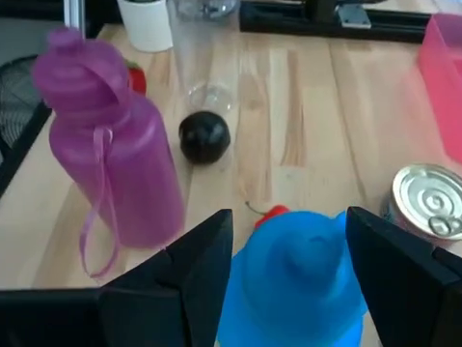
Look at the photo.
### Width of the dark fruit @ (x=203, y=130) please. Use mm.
52 mm

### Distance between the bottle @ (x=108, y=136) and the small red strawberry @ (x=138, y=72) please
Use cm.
22.0 cm

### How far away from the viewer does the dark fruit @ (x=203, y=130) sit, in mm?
328 mm

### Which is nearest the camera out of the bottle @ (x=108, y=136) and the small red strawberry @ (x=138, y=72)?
the bottle

